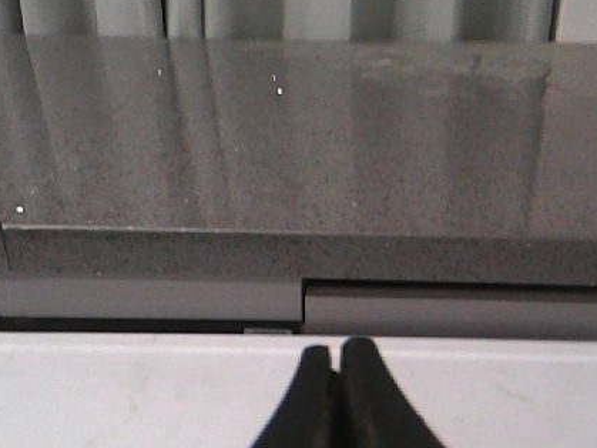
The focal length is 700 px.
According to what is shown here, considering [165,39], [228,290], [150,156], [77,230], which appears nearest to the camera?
[77,230]

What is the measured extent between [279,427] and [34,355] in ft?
1.717

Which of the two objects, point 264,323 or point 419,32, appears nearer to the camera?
point 264,323

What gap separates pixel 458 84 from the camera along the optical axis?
0.861 metres

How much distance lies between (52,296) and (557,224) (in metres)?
0.406

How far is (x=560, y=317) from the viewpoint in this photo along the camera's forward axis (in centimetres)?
56.0

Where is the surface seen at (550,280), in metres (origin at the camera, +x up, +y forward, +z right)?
(-0.043, 0.528, 0.192)

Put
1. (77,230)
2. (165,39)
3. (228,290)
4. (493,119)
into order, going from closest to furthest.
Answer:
(77,230) < (228,290) < (493,119) < (165,39)

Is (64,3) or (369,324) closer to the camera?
(369,324)

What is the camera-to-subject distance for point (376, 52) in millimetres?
1002

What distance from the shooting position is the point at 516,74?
0.896 metres

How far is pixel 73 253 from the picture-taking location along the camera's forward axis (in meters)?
0.546

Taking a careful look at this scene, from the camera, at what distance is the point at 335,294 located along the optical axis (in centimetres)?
56.8

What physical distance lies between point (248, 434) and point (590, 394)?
24.8 centimetres

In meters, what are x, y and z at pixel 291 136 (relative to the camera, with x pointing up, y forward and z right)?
(0.089, 0.709, -0.007)

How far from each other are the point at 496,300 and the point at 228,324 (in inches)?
8.65

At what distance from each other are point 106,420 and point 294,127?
35.5cm

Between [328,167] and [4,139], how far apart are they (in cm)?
32.5

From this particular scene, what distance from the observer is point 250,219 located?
0.546 metres

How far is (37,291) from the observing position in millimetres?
584

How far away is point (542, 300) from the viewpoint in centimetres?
55.5

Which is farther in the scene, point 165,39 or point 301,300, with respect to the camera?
point 165,39

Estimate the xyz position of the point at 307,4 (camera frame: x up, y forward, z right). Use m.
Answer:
(0.342, 1.091, 0.013)
